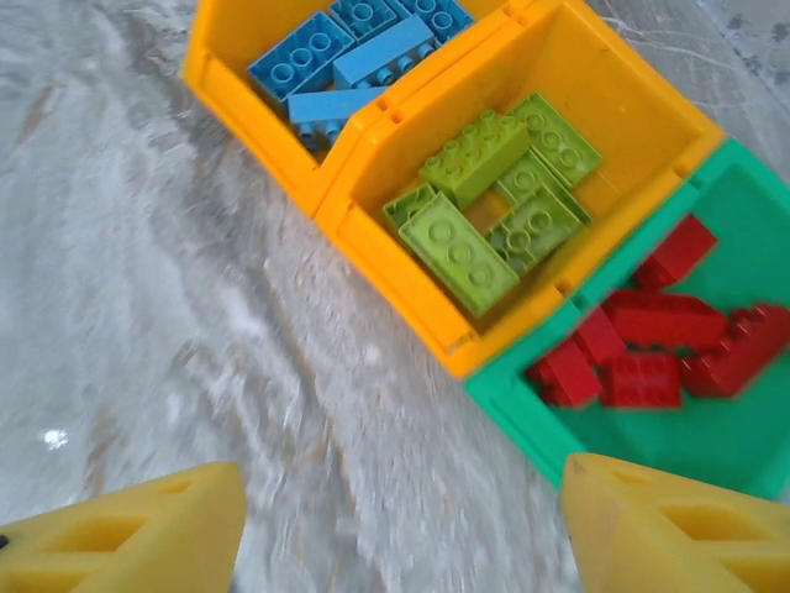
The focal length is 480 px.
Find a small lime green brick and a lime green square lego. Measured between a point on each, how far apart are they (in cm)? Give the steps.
Small lime green brick: at (470, 163), depth ~ 27.9 cm
Lime green square lego: at (440, 235), depth ~ 26.7 cm
Gap across the image ~ 4.7 cm
Depth gap = 27.9 - 26.7 = 1.2 cm
Straight-line distance = sqrt(gap across the image**2 + depth gap**2) = sqrt(4.7**2 + 1.2**2) = 4.9 cm
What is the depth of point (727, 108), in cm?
33.9
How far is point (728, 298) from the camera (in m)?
0.292
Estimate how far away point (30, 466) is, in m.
0.260
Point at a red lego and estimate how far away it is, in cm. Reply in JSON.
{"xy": [758, 332], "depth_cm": 26.6}
